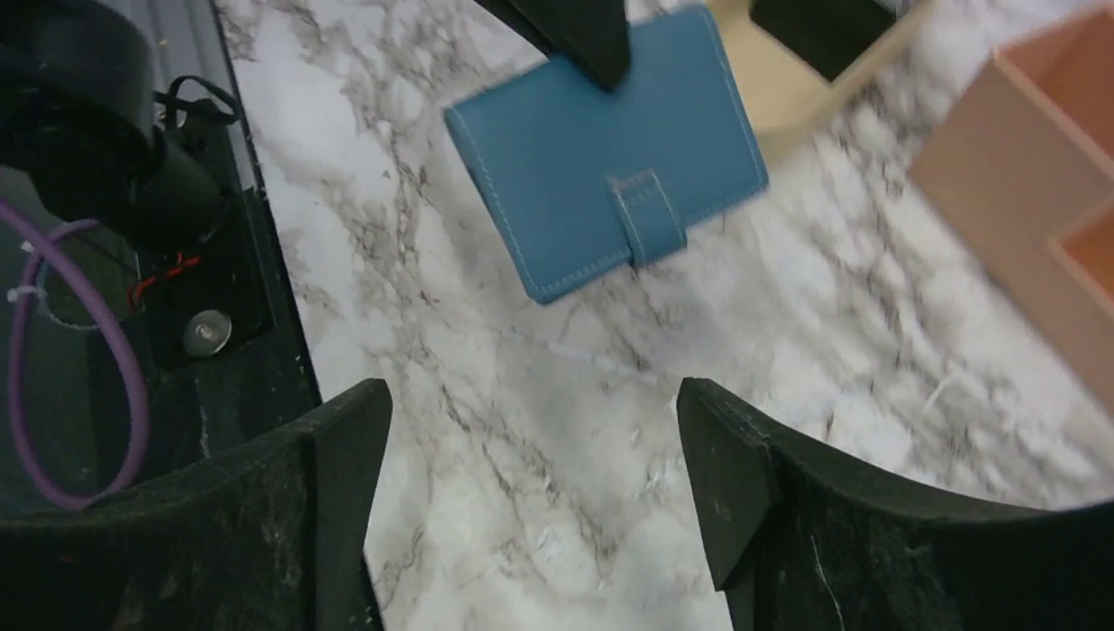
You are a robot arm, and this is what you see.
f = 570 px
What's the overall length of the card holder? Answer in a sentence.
Along its longest axis, the card holder measures 10.1cm.
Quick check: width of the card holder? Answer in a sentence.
To grasp the card holder, the gripper must open about 7.2cm.
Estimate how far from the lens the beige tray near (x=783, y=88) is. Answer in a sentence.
The beige tray near (x=783, y=88) is at a depth of 36.4cm.
